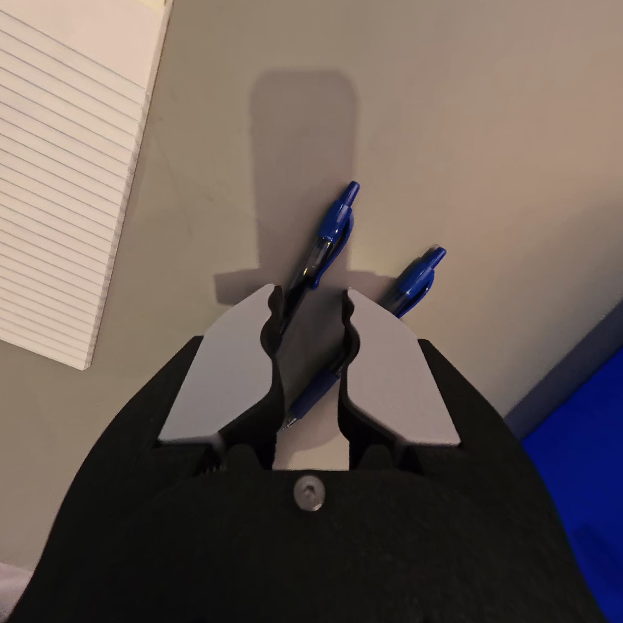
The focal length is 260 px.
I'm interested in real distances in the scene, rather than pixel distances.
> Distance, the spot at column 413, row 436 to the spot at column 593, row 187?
The vector from the spot at column 413, row 436 to the spot at column 593, row 187 has a length of 6.2 in.
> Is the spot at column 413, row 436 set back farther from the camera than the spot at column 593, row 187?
no
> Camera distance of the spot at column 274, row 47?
The spot at column 274, row 47 is at a depth of 4.4 in.
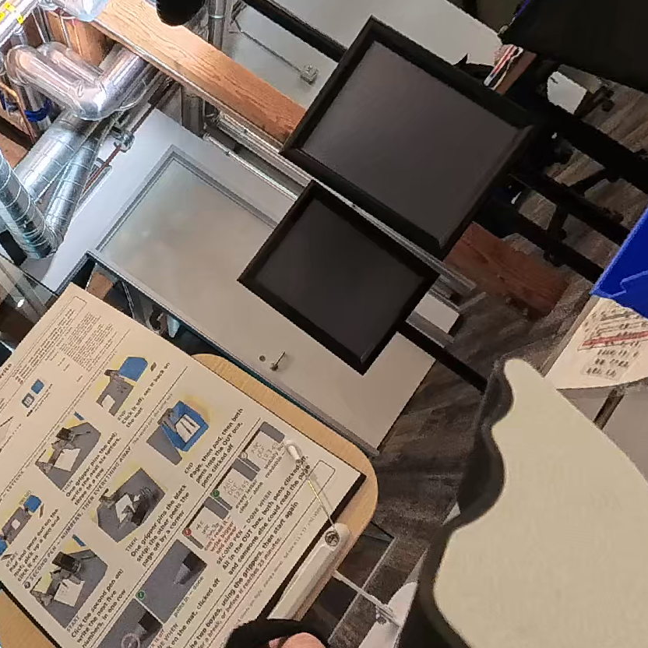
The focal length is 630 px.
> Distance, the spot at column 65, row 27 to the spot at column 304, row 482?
The vector from the spot at column 65, row 27 to the spot at column 304, row 482 has a length of 144.8 in.
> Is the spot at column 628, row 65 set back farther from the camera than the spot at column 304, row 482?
yes
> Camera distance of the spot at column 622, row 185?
The spot at column 622, row 185 is at a depth of 145.2 in.
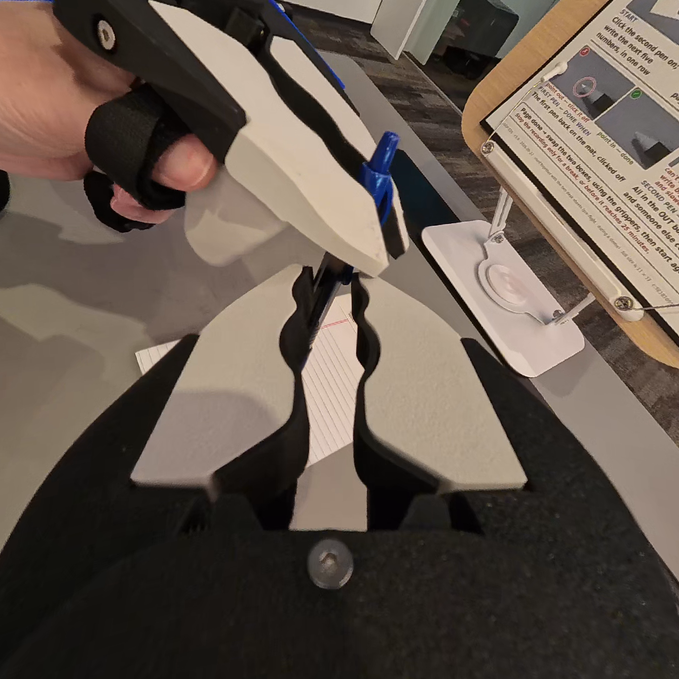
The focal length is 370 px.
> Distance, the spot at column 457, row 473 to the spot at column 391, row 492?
The vector from the spot at column 457, row 473 to the spot at column 391, row 492 has a length of 0.6 in.
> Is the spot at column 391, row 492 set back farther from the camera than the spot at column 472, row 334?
no
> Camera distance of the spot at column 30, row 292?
The spot at column 30, row 292 is at a depth of 10.4 in.
